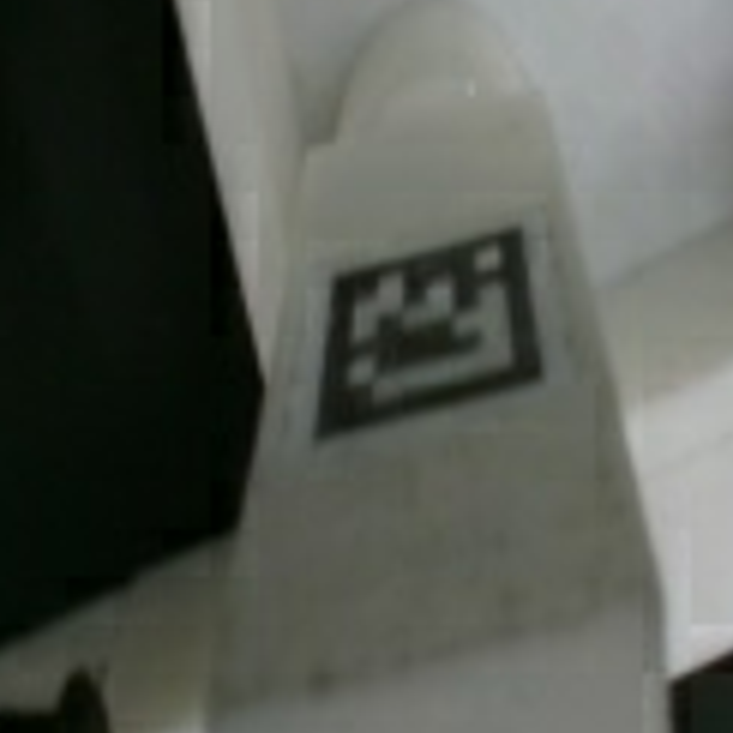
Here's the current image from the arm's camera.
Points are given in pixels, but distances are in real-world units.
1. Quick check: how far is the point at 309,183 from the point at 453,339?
0.034 metres
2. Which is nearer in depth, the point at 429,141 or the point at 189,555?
the point at 429,141
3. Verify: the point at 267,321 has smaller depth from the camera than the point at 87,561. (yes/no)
yes
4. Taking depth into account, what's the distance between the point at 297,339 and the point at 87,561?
0.092 metres
